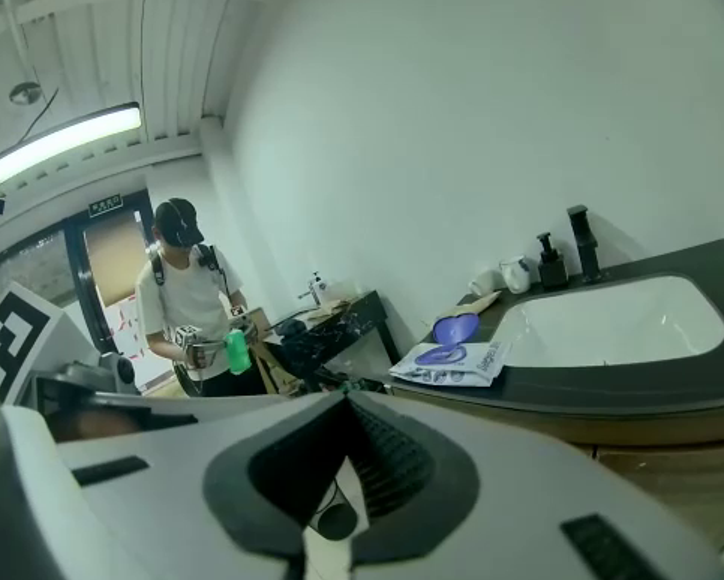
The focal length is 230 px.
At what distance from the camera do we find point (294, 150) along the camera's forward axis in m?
1.13

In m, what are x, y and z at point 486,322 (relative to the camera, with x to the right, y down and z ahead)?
(0.304, 0.081, 0.519)

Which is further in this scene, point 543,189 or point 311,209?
point 311,209

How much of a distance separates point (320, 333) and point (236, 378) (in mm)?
478

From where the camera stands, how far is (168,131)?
1.55 m

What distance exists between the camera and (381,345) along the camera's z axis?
1.14 meters

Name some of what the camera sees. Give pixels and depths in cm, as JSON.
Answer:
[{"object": "lid", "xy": [453, 327], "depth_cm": 47.1}]

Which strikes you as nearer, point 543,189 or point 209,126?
point 543,189

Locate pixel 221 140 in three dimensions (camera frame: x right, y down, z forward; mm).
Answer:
(-1386, -1500, 1756)

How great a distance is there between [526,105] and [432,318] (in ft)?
2.55

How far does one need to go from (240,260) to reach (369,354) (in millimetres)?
1468

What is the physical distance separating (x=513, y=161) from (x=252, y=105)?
1733mm

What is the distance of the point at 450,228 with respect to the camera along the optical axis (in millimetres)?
715

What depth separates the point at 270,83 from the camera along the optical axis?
3.402ft

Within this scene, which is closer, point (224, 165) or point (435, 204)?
point (435, 204)

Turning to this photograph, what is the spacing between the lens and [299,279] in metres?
1.65

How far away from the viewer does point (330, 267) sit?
129.2 centimetres

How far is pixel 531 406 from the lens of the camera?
0.743 feet
